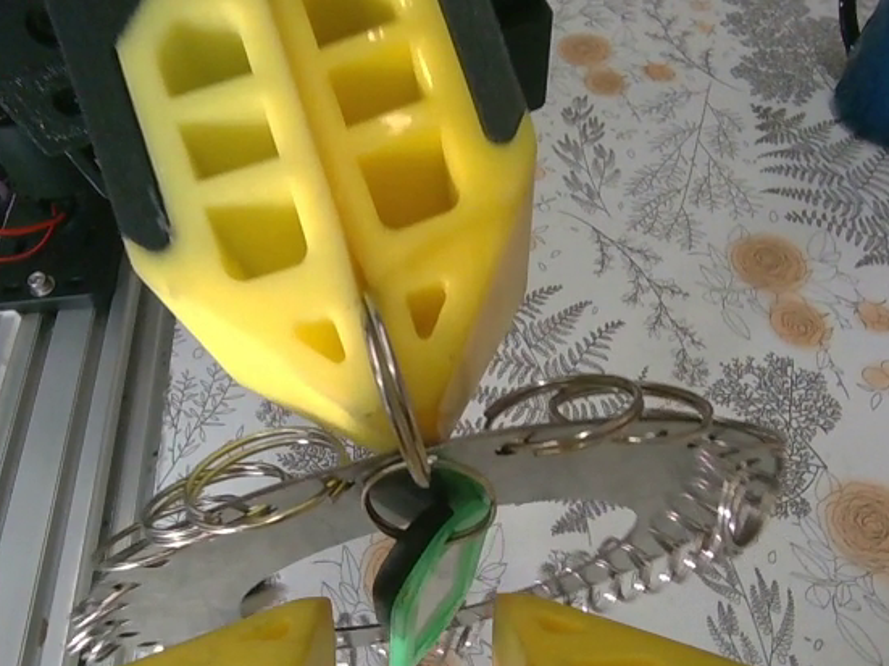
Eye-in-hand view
Prompt: left/right distance from the fingertips to the green key at pixel (434,555)
Response: 0.3 centimetres right.

Prompt: vertical distance from gripper axis to the green key at pixel (434,555) (end-effector frame)?
Response: 1.2 centimetres up.

